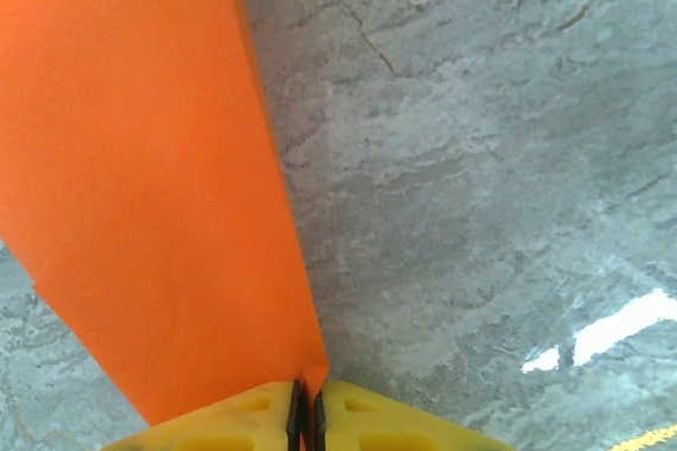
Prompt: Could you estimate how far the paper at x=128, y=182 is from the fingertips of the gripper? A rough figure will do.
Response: 2 inches.

